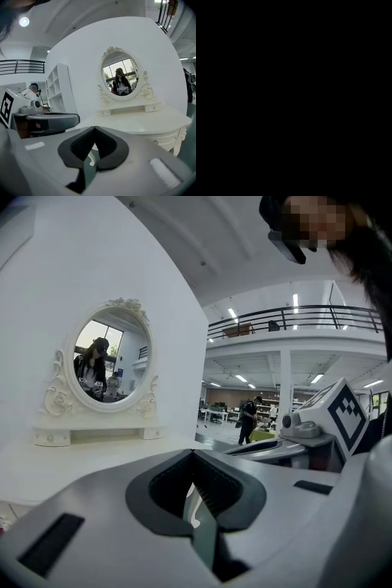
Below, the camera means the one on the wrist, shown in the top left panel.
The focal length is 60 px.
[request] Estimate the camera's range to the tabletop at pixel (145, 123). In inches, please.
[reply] It's about 13.1in away.
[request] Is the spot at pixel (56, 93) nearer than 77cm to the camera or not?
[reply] No
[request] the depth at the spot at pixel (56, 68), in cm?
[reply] The spot at pixel (56, 68) sits about 99.8cm away.
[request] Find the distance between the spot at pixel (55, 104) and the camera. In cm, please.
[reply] That's 131.8cm.
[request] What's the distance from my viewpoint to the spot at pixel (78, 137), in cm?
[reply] About 6.3cm.
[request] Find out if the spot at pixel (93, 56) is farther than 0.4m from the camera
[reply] Yes
